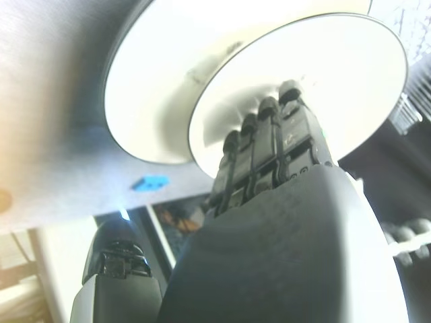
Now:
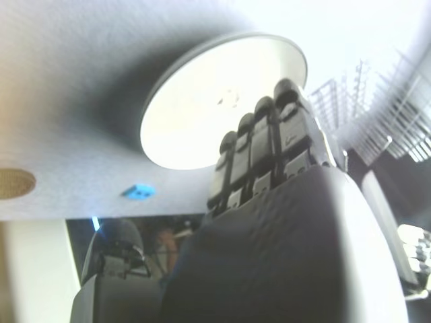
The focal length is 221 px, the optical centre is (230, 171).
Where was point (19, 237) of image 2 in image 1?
[48, 226]
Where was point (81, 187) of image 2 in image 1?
[77, 190]
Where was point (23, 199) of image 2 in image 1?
[12, 213]
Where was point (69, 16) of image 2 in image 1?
out of view
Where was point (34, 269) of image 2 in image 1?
[67, 256]
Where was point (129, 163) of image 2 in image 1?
[127, 157]
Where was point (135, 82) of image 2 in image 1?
[89, 49]
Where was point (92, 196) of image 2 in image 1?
[96, 196]
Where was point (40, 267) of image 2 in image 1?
[73, 254]
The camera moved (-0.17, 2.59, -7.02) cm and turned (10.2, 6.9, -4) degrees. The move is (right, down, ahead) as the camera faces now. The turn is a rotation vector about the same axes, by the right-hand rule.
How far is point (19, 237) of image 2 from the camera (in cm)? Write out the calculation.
Same point in image 1: (48, 226)
Lens distortion: too large to triangulate
Estimated depth ~ 47.8 cm
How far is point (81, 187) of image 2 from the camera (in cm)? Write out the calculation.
Same point in image 1: (77, 190)
Lens distortion: small
Corrected for the turn = (77, 190) rotated by (-10.2, -6.9, 4) degrees = (26, 221)
Shift in x = 26 - 81 = -55 px
Pixels from centre = 26 - 230 = -204 px
Depth = (focal length * move right - pixels from centre * move ahead) / shift = (221 * (-0.17) - (-204) * (-7.02)) / (-55) = (-37.57 - 1432.08) / (-55) = -1469.65 / (-55) = 26.7 cm
